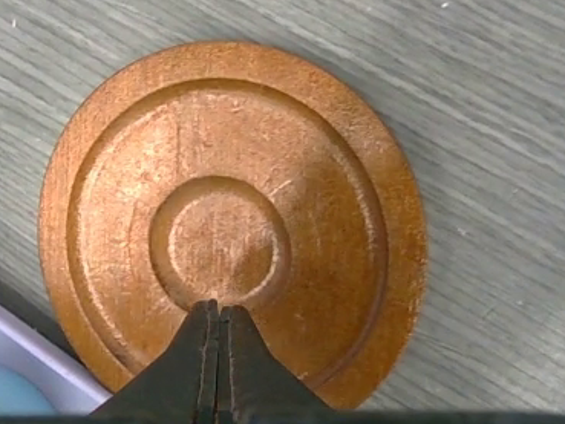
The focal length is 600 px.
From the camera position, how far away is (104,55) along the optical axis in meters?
0.170

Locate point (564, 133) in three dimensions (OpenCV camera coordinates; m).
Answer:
(0.065, -0.018, 0.147)

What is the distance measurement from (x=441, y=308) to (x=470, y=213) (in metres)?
0.025

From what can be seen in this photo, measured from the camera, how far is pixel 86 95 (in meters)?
0.173

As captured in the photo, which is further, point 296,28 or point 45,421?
point 296,28

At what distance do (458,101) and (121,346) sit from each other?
11.2 cm

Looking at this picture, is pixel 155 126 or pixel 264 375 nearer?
pixel 264 375

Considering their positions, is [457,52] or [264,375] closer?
[264,375]

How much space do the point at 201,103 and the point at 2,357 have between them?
0.107 metres

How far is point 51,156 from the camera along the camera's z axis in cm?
16.7

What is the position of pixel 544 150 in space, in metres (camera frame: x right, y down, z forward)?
(0.061, -0.014, 0.148)

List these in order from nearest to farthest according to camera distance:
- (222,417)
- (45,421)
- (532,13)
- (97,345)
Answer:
1. (45,421)
2. (222,417)
3. (532,13)
4. (97,345)

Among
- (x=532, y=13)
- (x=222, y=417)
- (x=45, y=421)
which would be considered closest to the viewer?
(x=45, y=421)

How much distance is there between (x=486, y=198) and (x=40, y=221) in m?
0.122

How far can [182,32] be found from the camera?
16.4 cm

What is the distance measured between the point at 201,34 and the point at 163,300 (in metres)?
0.074

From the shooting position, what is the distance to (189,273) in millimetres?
167

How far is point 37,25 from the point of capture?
174 mm

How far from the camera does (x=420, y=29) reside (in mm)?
151

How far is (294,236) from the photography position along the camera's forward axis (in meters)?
0.157

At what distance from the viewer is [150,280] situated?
168 millimetres

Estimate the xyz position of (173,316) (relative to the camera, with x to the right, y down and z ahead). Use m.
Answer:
(-0.031, 0.030, 0.168)
